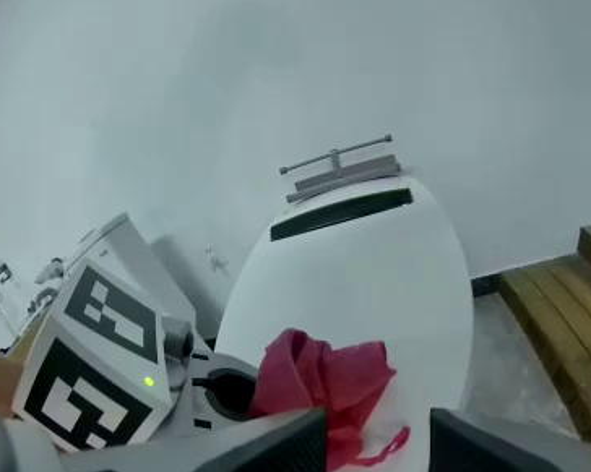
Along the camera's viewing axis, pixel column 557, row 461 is 2.2 centimetres out.
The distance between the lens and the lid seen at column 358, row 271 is 35.5 centimetres.
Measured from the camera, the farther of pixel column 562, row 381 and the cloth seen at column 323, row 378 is pixel column 562, row 381.
